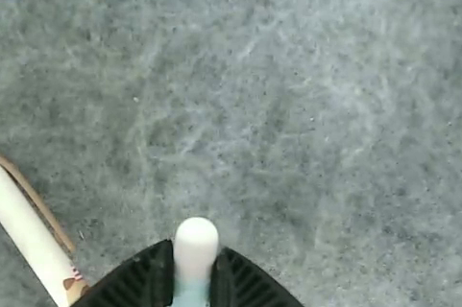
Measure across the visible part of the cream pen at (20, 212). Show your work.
True size ≈ 1.6 cm
Opposite edges: (2, 225), (41, 198)
Size in pixels = √((41 − 2)² + (225 − 198)²) = 47 px
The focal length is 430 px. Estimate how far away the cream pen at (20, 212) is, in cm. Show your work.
Distance = focal length × true size / size in pixels = 430 × 1.6 / 47 = 14.6 cm
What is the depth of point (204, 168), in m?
0.152
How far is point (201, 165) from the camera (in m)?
0.152
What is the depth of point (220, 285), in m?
0.121
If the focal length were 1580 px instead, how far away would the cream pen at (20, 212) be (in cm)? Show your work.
Distance = focal length × true size / size in pixels = 1580 × 1.6 / 47 = 53.8 cm
